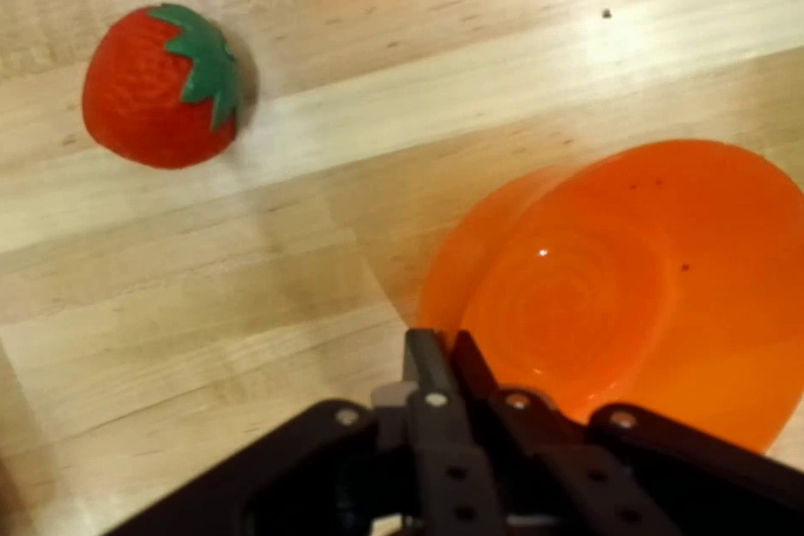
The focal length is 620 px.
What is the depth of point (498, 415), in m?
0.12
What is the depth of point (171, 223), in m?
0.22
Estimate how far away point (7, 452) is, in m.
0.26
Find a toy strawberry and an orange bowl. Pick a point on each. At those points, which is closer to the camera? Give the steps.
Toy strawberry: at (160, 89), depth ≈ 16.7 cm
Orange bowl: at (652, 279), depth ≈ 21.0 cm
Comparison: 16.7 < 21.0
Answer: toy strawberry
